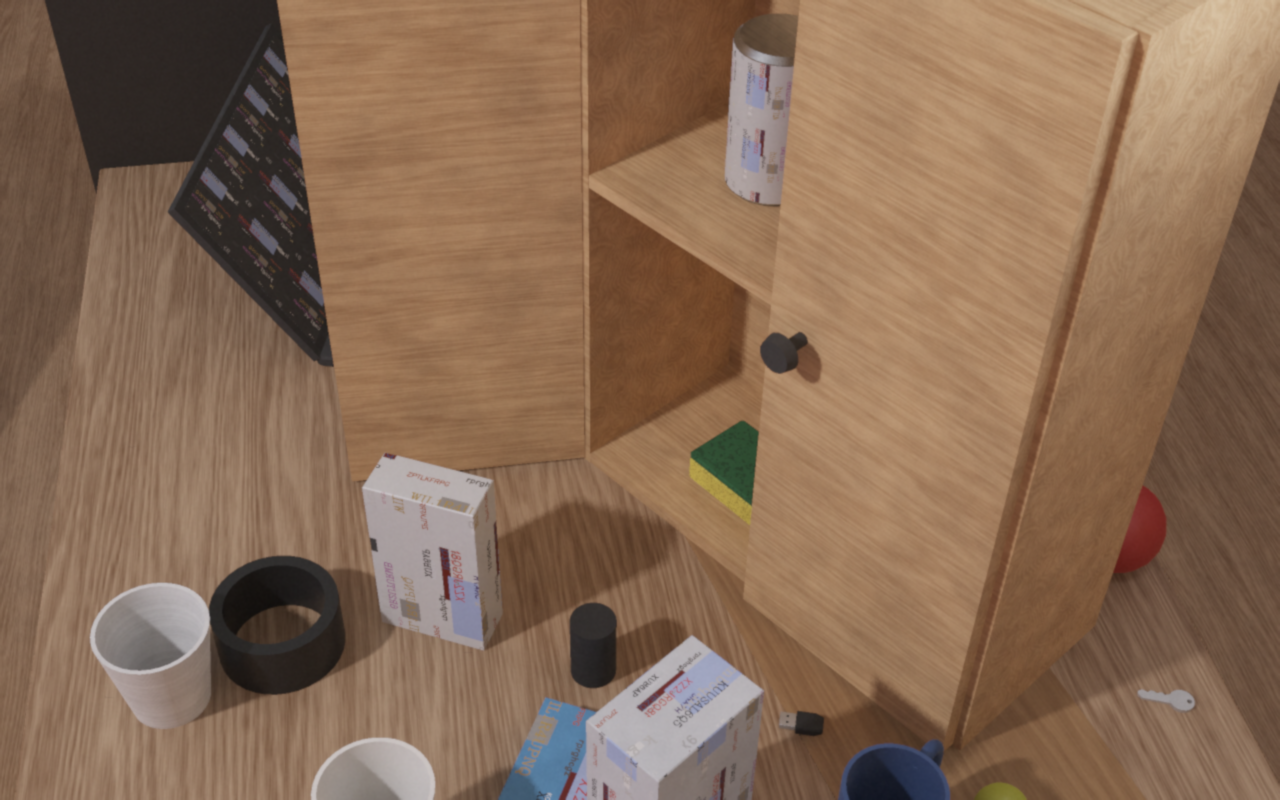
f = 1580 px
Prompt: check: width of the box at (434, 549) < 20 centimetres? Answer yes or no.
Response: Yes

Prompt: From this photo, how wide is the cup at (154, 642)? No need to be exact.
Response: The cup at (154, 642): about 8 centimetres.

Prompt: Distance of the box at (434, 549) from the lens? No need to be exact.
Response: It's about 115 centimetres away.

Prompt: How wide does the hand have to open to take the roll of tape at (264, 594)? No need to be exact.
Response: 9 centimetres

